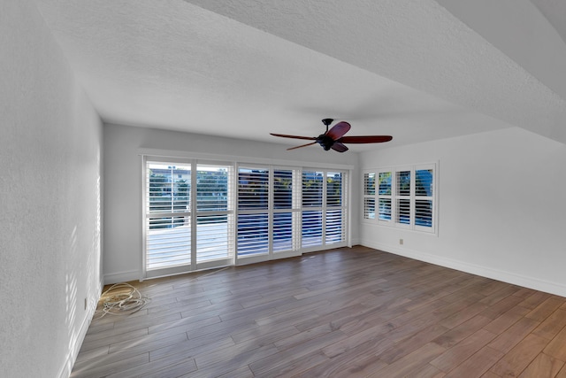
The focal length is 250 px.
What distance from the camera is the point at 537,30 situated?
1.24 metres

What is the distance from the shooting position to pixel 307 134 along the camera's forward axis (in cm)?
427

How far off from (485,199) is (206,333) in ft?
14.7

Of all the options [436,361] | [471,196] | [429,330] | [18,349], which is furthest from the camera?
[471,196]

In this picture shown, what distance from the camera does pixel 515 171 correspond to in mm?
3760

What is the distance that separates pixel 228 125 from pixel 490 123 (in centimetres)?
370

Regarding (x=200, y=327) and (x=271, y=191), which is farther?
(x=271, y=191)

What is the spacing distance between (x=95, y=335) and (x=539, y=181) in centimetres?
570

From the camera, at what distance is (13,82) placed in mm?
1092

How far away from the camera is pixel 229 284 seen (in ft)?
12.1

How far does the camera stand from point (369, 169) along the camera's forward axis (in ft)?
19.7

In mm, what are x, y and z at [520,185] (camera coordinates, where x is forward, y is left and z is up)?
(3703, -3475, 52)

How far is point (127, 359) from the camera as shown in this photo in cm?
208

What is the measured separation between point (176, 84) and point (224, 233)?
280cm

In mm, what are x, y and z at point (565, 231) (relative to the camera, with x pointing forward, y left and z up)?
(3322, -3710, -557)

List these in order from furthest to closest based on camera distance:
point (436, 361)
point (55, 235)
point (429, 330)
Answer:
point (429, 330) → point (436, 361) → point (55, 235)

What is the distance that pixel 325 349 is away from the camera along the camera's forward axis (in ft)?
7.29

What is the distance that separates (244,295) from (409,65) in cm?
312

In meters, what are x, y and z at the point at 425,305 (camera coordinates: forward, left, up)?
(3.04, -1.72, -1.40)

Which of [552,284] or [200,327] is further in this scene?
[552,284]

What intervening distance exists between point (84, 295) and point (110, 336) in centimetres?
47

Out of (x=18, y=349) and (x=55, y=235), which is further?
(x=55, y=235)

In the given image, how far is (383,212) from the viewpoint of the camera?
5.73 m
